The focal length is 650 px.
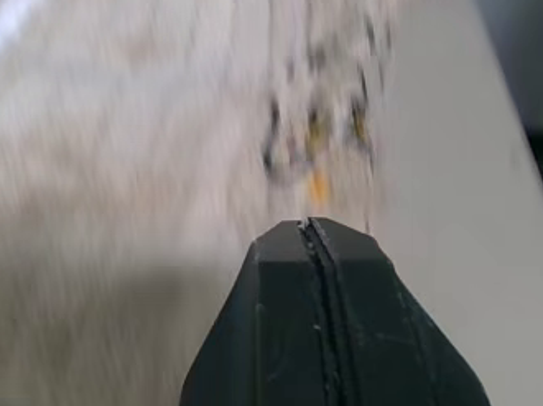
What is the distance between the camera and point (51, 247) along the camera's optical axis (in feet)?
0.46

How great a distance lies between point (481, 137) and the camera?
0.668 feet

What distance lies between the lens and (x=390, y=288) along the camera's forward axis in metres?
0.07

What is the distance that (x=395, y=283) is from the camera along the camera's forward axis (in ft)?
0.24

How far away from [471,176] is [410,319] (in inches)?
5.23

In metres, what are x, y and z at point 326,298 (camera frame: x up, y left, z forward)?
(-0.010, -0.006, 0.071)

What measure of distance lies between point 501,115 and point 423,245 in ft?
0.21

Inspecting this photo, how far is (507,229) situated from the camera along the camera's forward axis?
18.4cm

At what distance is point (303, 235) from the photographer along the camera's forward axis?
0.09 metres

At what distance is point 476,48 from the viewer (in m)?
0.23

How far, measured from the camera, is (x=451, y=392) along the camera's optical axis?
0.209 feet

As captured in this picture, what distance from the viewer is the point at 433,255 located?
17.4 centimetres

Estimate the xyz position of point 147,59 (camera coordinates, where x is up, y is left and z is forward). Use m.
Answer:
(0.045, 0.039, 0.202)

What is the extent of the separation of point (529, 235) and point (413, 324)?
0.419 feet

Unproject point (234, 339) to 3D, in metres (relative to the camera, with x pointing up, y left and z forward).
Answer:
(-0.014, 0.004, 0.069)
